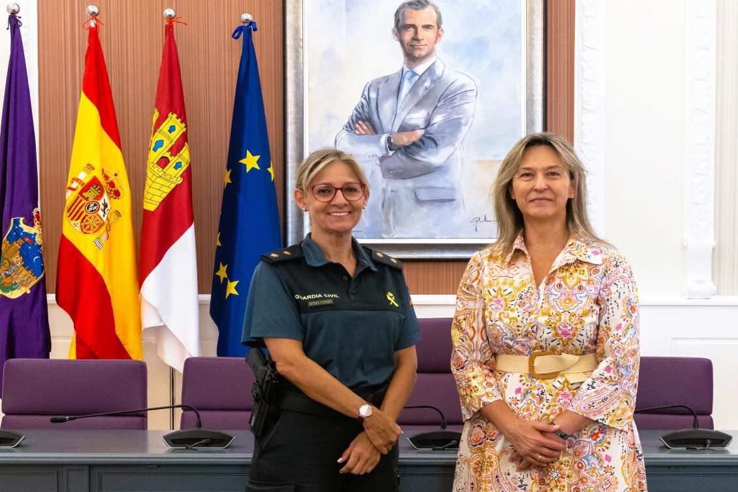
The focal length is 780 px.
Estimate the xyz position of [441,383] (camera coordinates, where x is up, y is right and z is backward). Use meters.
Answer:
(-0.50, 0.26, -2.80)

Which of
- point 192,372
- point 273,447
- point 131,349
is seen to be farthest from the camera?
point 131,349

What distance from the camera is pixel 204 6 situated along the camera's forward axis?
13.4 feet

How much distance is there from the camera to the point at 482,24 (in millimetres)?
4064

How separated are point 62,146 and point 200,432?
2436mm

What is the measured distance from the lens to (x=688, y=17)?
4.02 m

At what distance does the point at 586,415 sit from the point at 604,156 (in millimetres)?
2560

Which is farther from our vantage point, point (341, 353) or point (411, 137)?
point (411, 137)

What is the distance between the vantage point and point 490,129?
4073 mm

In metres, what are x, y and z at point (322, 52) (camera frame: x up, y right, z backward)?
(1.01, -0.24, -4.06)

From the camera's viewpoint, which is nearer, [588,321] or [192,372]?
[588,321]

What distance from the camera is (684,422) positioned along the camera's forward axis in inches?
104

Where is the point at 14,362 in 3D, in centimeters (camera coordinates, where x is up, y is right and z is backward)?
(-40, -122, -270)

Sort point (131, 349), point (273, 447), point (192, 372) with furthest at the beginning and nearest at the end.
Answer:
point (131, 349) > point (192, 372) > point (273, 447)

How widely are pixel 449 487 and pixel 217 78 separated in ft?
9.03

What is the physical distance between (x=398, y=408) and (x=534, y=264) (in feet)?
1.59

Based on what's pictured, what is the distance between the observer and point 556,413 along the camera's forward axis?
1805 mm

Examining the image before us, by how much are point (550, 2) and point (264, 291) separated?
2908 mm

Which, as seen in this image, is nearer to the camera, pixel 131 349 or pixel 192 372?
pixel 192 372

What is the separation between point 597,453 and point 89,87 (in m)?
3.03

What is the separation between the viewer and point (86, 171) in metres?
3.74

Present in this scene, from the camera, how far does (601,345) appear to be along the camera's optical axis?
1828 mm

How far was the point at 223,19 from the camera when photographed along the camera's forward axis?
4096 millimetres
